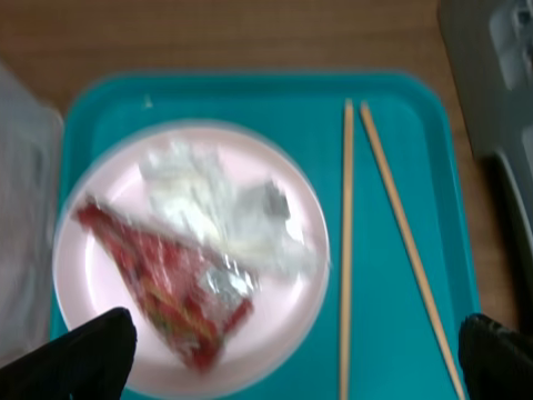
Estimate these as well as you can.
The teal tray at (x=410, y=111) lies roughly 26.6 cm from the fingertips.
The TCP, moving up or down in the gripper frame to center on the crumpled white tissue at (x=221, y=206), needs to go 5.3 cm down.
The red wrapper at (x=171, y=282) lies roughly 17.8 cm from the fingertips.
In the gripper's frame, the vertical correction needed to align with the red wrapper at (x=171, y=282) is 8.8 cm down.
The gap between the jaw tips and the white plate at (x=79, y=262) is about 21.8 cm.
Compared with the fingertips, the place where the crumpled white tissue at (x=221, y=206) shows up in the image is higher.
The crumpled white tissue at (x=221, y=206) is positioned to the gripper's left.
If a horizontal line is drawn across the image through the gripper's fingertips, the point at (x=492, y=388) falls below it.
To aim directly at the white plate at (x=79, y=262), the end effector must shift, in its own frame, down.
